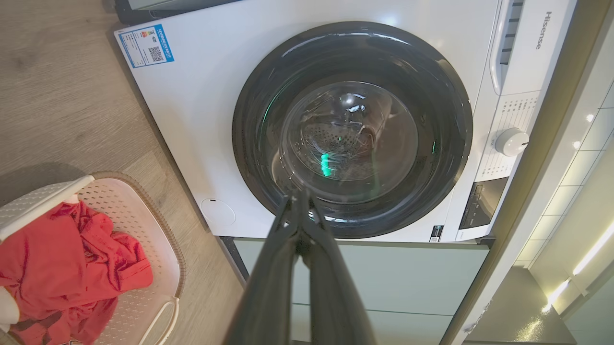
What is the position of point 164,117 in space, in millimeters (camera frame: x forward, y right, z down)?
(548, -333, -114)

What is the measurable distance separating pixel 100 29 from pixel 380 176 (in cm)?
67.5

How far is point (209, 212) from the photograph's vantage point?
712 mm

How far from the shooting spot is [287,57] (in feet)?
1.305

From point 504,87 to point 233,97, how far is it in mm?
511

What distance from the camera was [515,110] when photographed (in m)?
0.436

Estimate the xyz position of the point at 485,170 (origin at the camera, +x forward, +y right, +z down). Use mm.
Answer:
(508, 391, 10)

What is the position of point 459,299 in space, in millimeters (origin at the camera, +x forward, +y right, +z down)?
(799, 532, 464)

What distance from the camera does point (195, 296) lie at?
2.386 ft

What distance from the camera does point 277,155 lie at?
53.3 cm

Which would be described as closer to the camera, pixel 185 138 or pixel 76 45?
pixel 76 45

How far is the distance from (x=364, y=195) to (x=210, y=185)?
0.409 metres

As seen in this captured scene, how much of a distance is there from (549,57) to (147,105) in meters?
0.823

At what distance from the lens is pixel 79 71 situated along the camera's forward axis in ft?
1.389

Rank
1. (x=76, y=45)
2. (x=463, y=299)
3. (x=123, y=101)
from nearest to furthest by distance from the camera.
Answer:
(x=76, y=45), (x=123, y=101), (x=463, y=299)

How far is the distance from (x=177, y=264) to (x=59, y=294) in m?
0.176

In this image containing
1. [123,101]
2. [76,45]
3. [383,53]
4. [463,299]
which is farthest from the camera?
[463,299]

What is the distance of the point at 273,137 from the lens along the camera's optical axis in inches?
20.02

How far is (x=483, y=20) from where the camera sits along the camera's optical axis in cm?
35.4

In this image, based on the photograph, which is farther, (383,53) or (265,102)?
(265,102)

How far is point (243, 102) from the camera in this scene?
45.3 centimetres

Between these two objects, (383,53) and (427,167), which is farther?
(427,167)

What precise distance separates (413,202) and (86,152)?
2.234 ft
